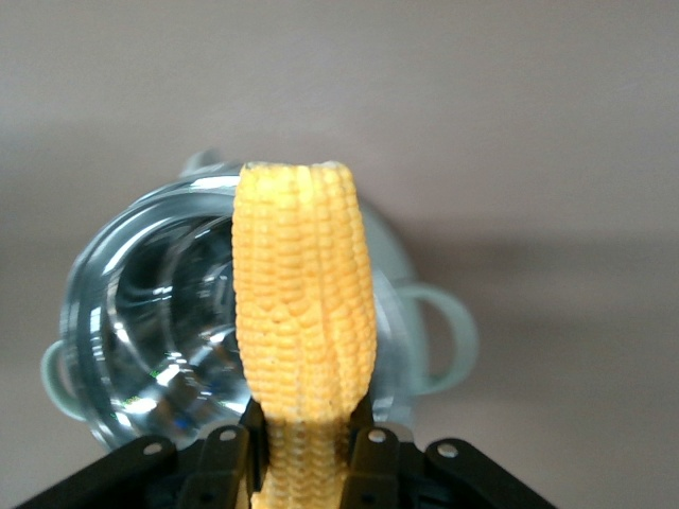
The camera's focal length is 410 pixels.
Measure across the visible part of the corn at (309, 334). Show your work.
Actual size ≈ 4.3 cm
Endpoints: (238, 338), (374, 332)
Size in the image = √((374 - 238)² + (338 - 332)²) = 136 px
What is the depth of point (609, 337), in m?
0.35
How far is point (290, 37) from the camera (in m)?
0.34
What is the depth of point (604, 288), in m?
0.34
